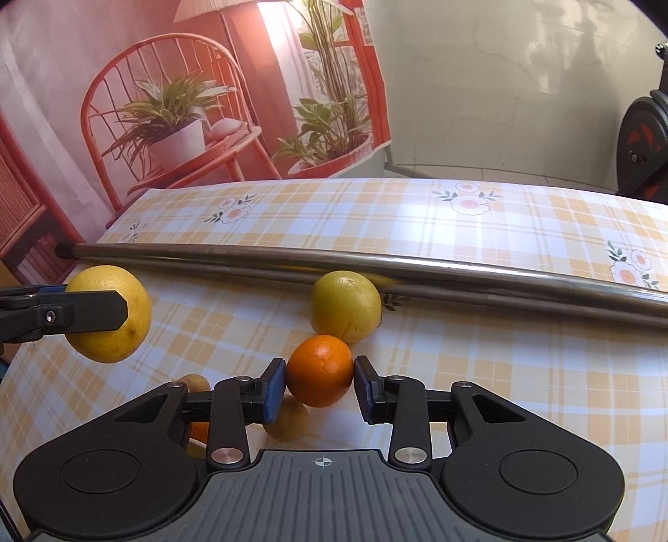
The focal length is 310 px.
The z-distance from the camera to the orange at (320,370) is thirteen centimetres.
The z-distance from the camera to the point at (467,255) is twenty-three centimetres.
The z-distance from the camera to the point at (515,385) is fifteen centimetres.
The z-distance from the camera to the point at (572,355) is fifteen centimetres.
